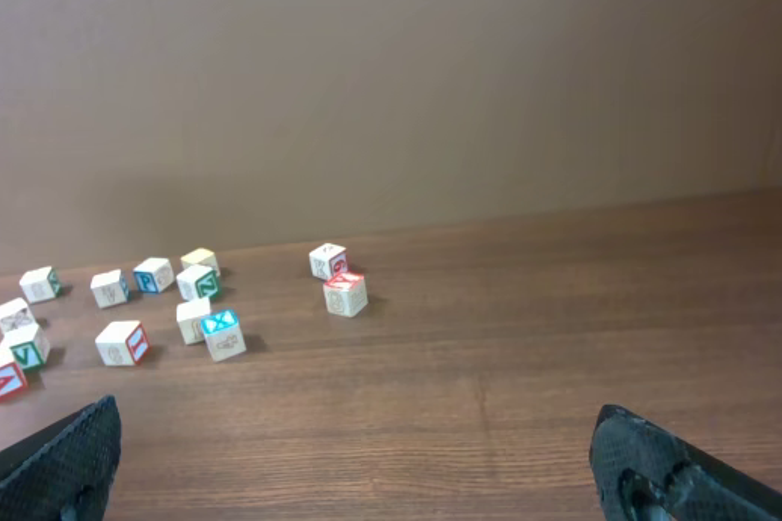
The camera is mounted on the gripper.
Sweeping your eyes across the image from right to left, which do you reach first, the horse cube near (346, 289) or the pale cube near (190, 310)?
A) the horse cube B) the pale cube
A)

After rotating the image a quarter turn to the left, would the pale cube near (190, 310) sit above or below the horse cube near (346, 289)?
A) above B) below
B)

